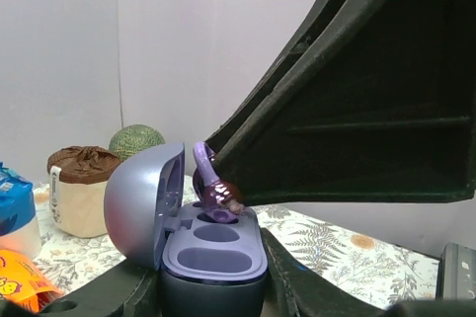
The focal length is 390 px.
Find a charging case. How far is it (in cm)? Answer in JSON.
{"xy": [210, 263], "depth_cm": 10.0}
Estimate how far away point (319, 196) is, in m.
0.122
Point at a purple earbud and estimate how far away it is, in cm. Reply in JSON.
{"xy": [219, 196], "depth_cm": 12.0}
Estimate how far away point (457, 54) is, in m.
0.096
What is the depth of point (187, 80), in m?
0.813
